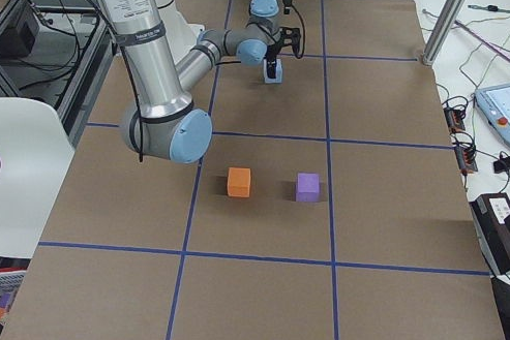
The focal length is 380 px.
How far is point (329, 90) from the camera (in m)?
1.36
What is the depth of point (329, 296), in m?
0.96
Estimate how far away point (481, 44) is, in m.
1.65
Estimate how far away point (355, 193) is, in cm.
112.1
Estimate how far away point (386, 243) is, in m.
1.03
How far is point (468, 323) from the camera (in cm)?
91.5
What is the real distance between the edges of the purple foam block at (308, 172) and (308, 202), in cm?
8.7
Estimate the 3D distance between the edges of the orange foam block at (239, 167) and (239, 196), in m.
0.09
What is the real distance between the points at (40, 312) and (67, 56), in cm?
195.4
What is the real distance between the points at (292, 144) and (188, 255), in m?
0.47
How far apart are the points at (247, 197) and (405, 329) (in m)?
0.52
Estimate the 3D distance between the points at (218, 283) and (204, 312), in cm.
7.6
